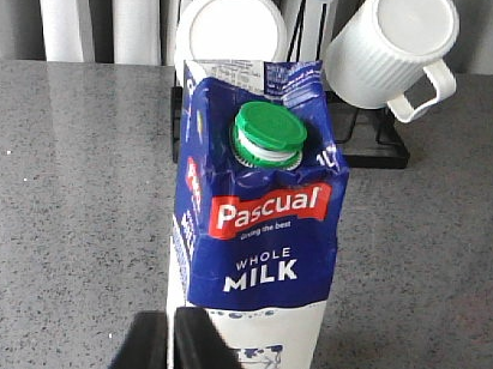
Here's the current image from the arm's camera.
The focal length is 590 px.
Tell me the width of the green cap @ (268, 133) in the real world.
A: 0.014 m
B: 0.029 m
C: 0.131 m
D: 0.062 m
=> B
